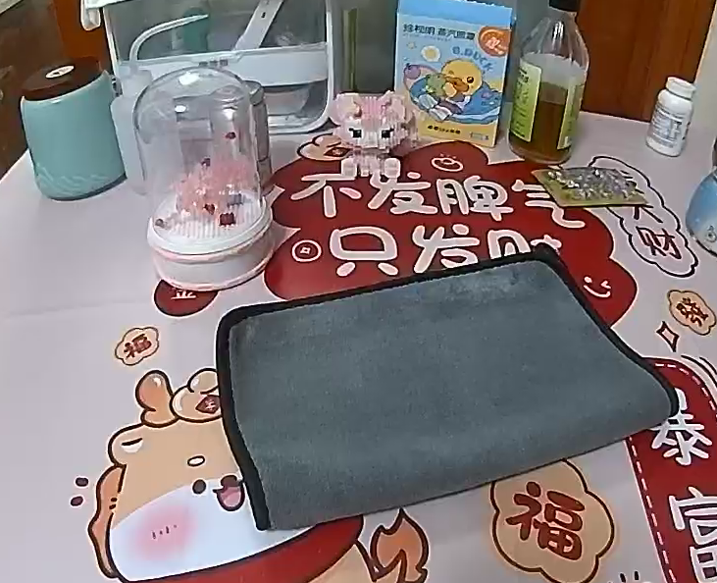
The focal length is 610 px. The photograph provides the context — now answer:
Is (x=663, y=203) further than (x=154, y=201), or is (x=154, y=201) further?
(x=663, y=203)

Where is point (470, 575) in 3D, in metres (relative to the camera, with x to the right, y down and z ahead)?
(0.065, 0.159, 0.312)

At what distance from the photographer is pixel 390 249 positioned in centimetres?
53.2

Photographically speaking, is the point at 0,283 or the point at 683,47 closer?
the point at 0,283

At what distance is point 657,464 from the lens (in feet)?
1.213

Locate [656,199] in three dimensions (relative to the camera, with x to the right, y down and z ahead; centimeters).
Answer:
(33.7, -12.1, 63.3)

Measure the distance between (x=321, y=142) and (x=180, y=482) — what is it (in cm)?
44.5

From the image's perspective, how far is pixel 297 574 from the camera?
12.27 inches

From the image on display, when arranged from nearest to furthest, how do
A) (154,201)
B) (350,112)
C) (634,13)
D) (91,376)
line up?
(91,376) → (154,201) → (350,112) → (634,13)

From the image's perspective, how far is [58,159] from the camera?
0.576 m

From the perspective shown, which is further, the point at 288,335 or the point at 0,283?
the point at 0,283

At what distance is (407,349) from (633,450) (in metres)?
0.176

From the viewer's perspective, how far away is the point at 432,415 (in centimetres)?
38.1

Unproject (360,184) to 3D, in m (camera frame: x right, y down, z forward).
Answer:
(0.002, -0.111, 0.617)

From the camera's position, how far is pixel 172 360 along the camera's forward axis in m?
0.434

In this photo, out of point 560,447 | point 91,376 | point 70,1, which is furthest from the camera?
point 70,1

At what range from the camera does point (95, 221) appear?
1.897 ft

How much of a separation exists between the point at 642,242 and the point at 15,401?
0.585 m

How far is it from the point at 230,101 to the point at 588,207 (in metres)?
0.375

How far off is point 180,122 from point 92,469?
25.1 cm

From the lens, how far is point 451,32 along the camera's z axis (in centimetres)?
61.2

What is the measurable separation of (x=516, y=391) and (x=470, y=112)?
38.5 centimetres

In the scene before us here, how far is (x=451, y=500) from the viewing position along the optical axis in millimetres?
349
